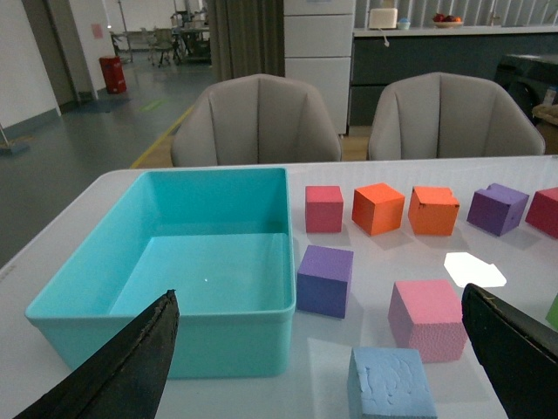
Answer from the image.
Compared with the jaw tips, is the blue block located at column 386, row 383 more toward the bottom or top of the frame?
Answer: bottom
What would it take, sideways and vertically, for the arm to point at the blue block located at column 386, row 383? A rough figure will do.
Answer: right 8 centimeters, down 19 centimeters
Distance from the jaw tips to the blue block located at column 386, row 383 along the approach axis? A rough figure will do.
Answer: 9 centimeters
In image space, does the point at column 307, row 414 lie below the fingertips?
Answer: yes
